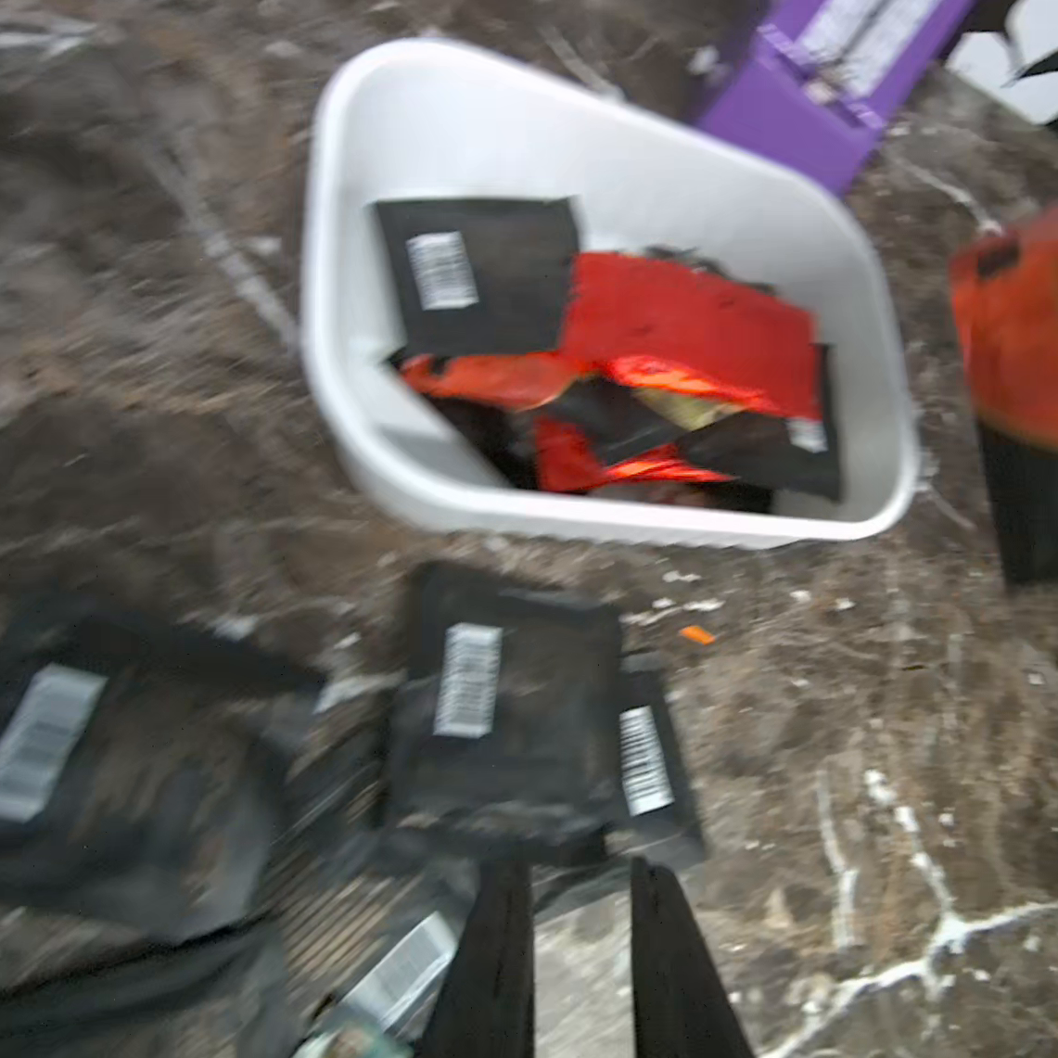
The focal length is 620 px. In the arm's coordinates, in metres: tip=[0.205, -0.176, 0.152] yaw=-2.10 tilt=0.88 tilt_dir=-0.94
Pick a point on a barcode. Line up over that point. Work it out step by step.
Barcode: at (24, 767)
Going straight down, the gripper lands at: (430, 822)
Gap right in the picture ≈ -0.110 m
Gap up in the picture ≈ 0.017 m
Picture right, in the arm's axes = (cos(yaw), sin(yaw)) = (cos(-2.10), sin(-2.10)) = (-0.505, -0.863)
Picture up, in the arm's axes = (-sin(yaw), cos(yaw)) = (0.863, -0.505)
Move = gap right × picture right + gap up × picture up = -0.110 × (-0.505, -0.863) + 0.017 × (0.863, -0.505) = (0.070, 0.086) m
New position = tip + move = (0.205, -0.176) + (0.070, 0.086) = (0.275, -0.090) m
Length of the move = √(0.070² + 0.086²) = 0.111 m
Lined up already (within 0.02 m)? 0.111 ≥ 0.02, so no
